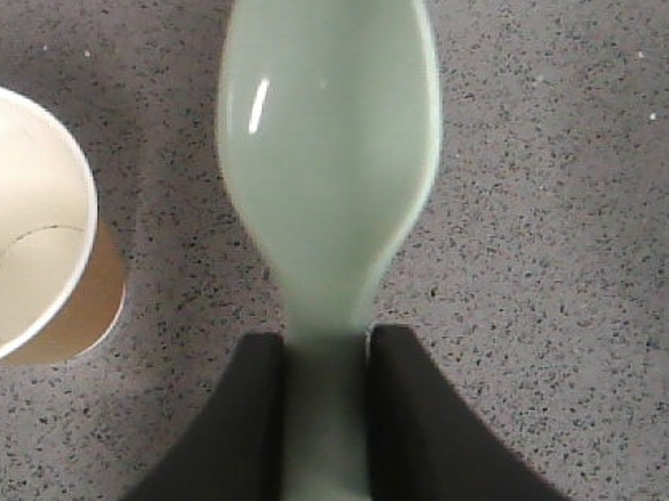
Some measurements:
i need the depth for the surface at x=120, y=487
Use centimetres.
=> 33.1 centimetres
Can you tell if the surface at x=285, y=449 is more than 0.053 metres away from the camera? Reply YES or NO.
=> YES
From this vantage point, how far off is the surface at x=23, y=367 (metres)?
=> 0.342 metres
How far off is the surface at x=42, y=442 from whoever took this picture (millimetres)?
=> 335 millimetres
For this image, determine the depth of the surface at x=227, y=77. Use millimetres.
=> 128 millimetres
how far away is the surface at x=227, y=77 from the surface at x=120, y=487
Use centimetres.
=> 24.8 centimetres
